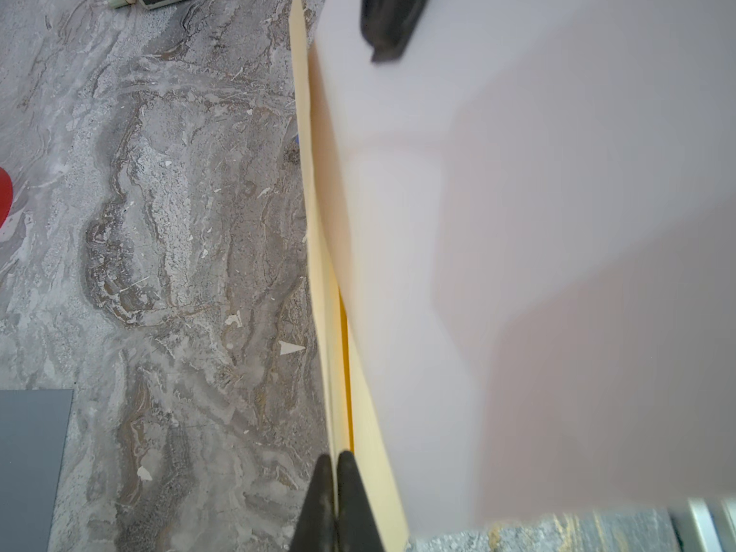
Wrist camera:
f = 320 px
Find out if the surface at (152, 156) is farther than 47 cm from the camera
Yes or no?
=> no
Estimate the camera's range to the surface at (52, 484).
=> 20.6 cm
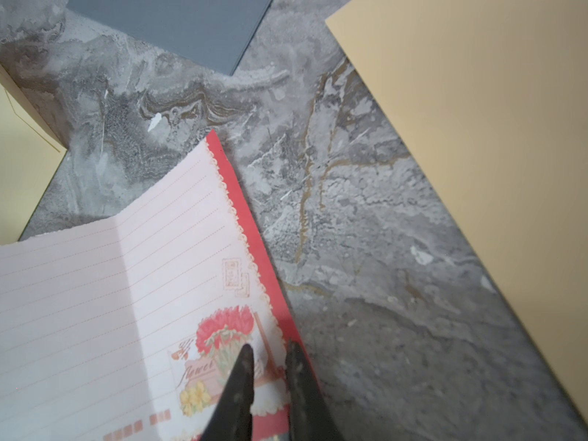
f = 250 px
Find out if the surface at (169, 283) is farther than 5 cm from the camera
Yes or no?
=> yes
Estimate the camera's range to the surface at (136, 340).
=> 12.0 cm
